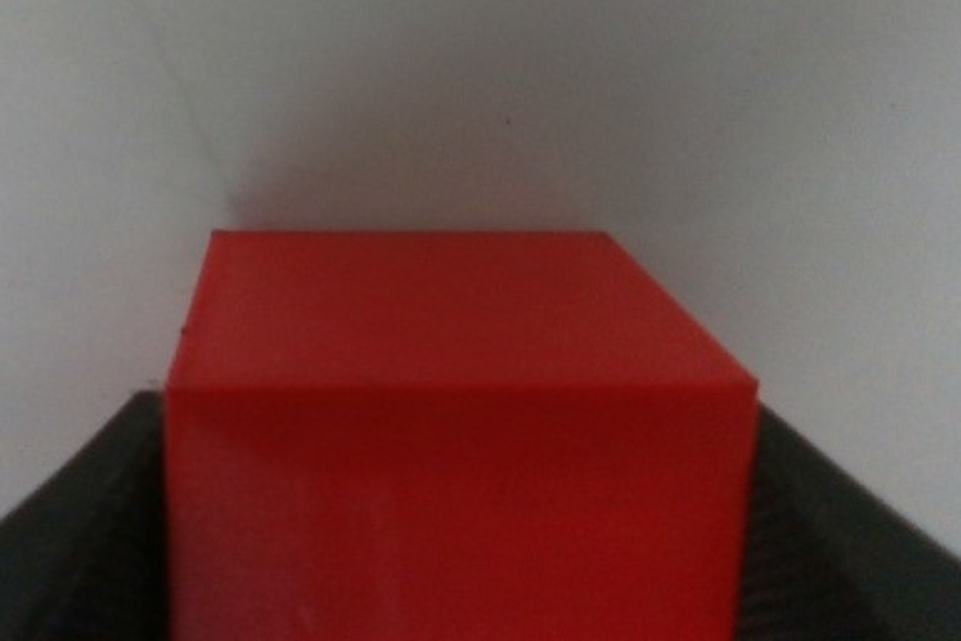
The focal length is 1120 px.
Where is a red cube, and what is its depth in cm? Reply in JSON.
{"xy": [463, 413], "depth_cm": 9.6}
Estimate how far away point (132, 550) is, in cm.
9.7
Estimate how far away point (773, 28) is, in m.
0.139
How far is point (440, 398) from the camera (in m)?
0.096
